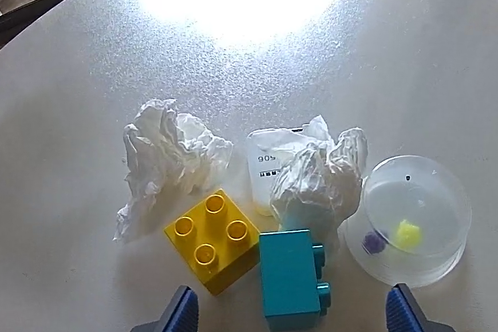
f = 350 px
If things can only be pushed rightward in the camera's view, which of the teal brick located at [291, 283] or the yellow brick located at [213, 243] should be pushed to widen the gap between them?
the teal brick
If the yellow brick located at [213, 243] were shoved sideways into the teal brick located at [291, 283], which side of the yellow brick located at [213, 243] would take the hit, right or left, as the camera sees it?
right
